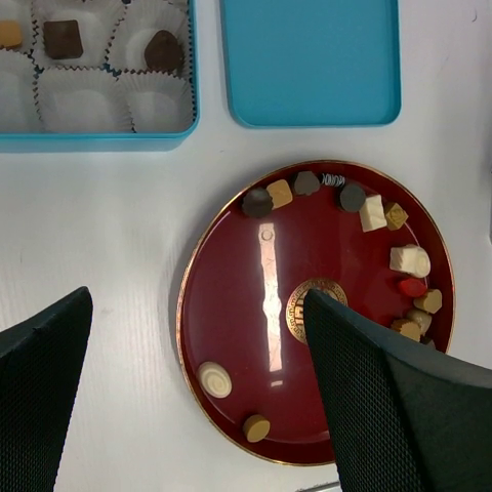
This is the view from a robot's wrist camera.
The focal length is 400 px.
### Sideways bump of the blue lid with the gripper: leading edge is left or right, camera view?
right

### During a right-to-left gripper sweep in the camera's view, is the blue lid reached after or before the gripper's present spot?
before

